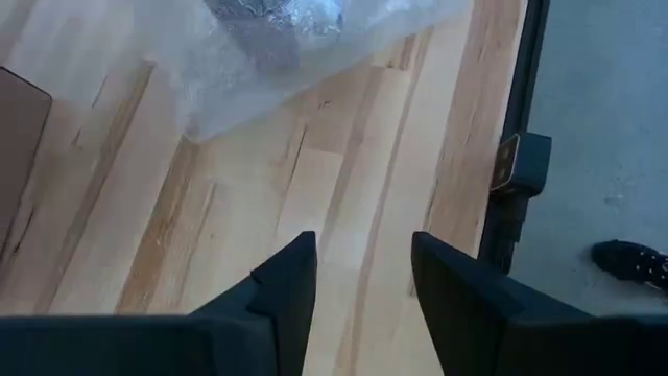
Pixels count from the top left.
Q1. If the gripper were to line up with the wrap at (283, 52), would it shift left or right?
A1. left

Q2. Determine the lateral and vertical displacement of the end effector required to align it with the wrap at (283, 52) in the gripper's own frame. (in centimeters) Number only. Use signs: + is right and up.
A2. -7, 7

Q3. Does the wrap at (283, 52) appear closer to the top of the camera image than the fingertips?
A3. yes

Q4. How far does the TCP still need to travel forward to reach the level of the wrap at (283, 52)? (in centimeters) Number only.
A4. 30

